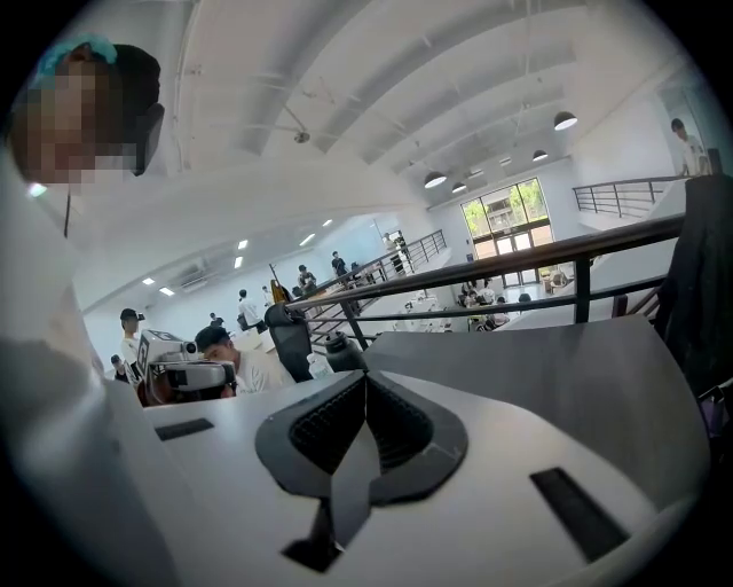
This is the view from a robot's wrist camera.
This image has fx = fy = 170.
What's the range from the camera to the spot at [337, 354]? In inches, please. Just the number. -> 23
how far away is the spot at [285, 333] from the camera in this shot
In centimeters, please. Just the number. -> 104
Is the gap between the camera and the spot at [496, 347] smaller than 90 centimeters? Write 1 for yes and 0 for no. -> 1
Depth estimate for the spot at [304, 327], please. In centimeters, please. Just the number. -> 103
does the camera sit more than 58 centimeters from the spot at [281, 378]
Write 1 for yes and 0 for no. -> 1
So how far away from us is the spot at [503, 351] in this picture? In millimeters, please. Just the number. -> 456
